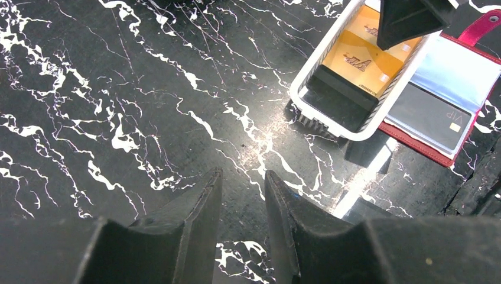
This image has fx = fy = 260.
Give the dark VIP card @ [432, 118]'s location relative to the fingertip point as (x, y, z) in cm; axes follow the camera with x right, y up, z forward. (23.0, 5.0, 15.9)
